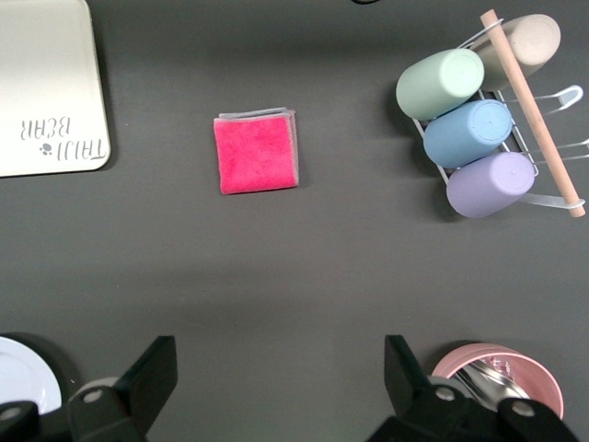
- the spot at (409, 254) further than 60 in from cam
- No
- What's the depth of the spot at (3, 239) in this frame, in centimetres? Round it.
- Roughly 59 cm.
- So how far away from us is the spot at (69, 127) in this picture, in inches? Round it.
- 22 in or so.
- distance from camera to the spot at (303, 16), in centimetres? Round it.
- It's roughly 53 cm from the lens.
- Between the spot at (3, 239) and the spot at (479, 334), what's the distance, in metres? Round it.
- ~0.82 m
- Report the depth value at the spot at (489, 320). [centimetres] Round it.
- 60 cm or so.
